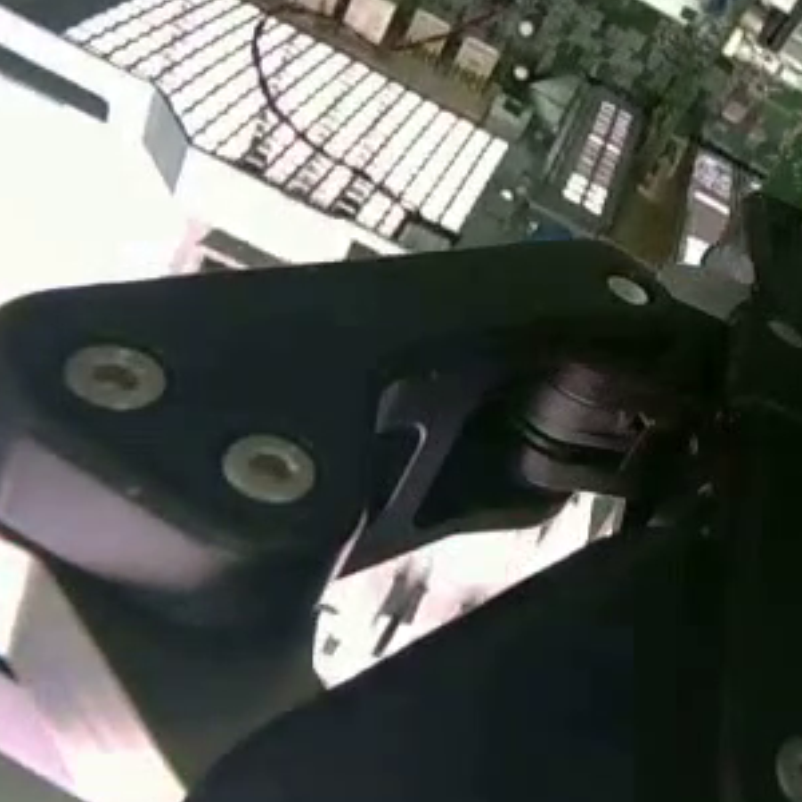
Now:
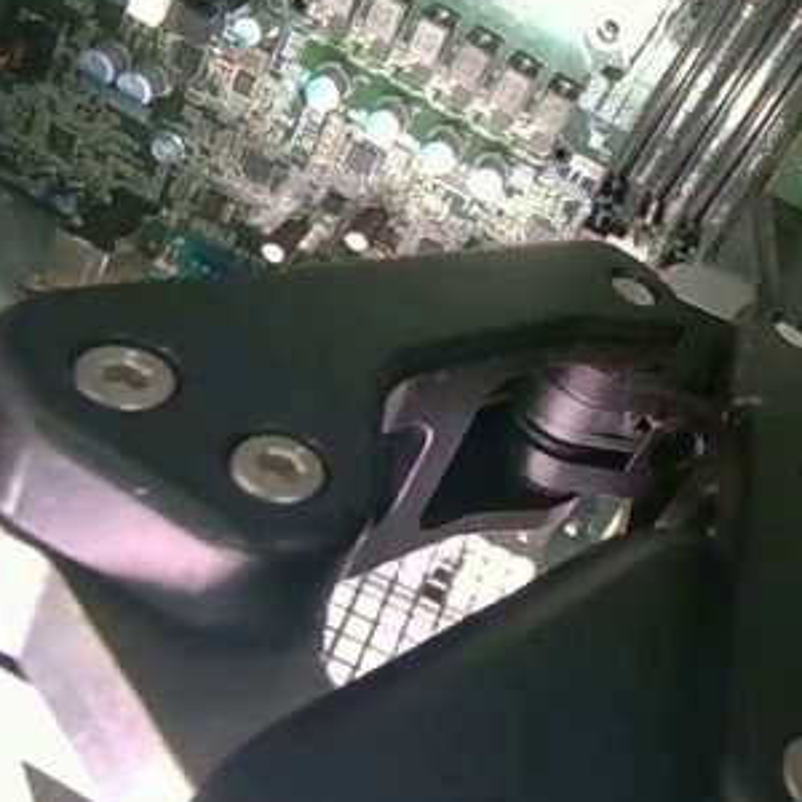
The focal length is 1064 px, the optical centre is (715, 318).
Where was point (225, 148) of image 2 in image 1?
out of view
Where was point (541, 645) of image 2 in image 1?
on the gripper
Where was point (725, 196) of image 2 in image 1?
out of view
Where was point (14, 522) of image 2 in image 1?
on the gripper
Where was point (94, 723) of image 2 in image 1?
on the gripper
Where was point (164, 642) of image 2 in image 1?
on the gripper
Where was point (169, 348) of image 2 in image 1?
on the gripper
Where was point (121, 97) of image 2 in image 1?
out of view
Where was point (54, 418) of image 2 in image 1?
on the gripper
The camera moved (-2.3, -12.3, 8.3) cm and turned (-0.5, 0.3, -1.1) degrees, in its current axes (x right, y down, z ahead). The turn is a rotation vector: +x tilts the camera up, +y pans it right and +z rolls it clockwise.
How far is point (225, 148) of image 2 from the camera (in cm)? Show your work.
In image 1: out of view, so can't triangulate
Estimated depth ≈ 25.4 cm
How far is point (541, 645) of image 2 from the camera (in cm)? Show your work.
In image 1: it moves with the camera, so can't triangulate
Estimated depth ≈ 7.4 cm
